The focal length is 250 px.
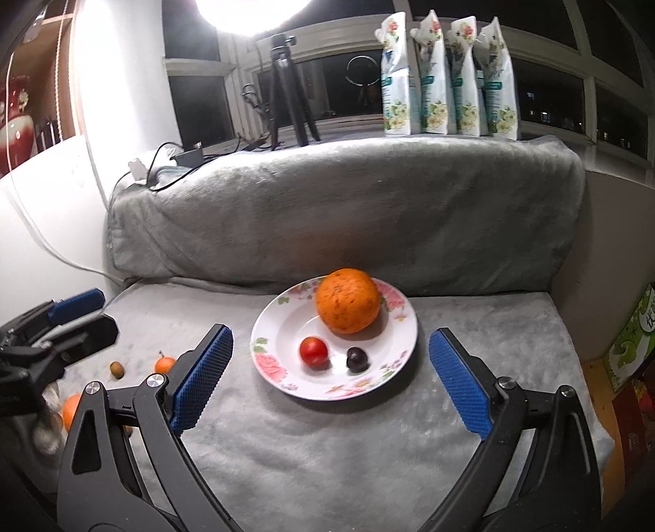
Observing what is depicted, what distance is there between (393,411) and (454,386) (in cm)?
14.5

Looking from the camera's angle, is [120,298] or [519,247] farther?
[120,298]

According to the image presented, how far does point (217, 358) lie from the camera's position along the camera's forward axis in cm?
9.4

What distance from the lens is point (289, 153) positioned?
0.275 metres

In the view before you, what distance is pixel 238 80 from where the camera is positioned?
83.3 centimetres

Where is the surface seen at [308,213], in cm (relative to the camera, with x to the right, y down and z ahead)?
(-2.3, -5.1, 28.3)

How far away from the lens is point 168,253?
15.74 inches

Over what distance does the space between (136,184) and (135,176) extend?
51mm

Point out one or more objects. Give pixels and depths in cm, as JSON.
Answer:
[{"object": "floral plate", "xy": [269, 327], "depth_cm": 28.4}, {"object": "dark plum", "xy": [357, 359], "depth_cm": 23.2}, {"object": "red tomato", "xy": [314, 351], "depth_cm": 24.0}]

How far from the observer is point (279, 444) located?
18.0 centimetres

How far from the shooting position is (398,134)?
0.378 meters

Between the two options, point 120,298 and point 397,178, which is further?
point 120,298

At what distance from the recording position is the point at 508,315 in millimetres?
248

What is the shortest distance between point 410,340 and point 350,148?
0.207 m

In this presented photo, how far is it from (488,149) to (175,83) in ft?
3.042

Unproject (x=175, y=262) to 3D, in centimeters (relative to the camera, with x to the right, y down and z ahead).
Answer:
(-28.6, 0.8, 41.0)

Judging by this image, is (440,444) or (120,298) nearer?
(440,444)

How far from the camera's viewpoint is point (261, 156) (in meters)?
0.289
